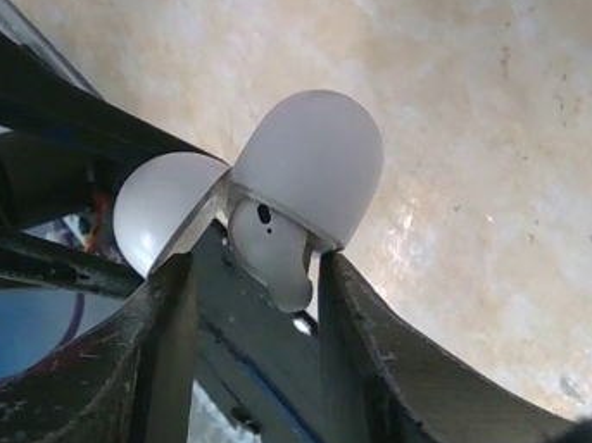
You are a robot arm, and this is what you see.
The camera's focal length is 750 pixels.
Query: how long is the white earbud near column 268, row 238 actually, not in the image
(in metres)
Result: 0.020
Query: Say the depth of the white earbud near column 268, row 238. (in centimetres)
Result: 12.6
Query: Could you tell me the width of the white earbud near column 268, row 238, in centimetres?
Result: 1.3
